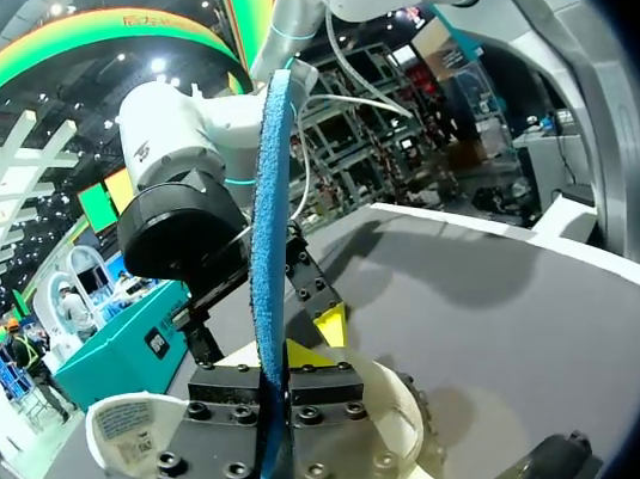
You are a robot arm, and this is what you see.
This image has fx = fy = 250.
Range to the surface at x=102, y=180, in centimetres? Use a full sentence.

From where the picture was taken, the surface at x=102, y=180 is about 479 cm away.

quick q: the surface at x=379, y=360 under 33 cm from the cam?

Yes

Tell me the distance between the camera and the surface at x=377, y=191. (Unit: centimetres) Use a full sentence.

The depth at the surface at x=377, y=191 is 252 cm.

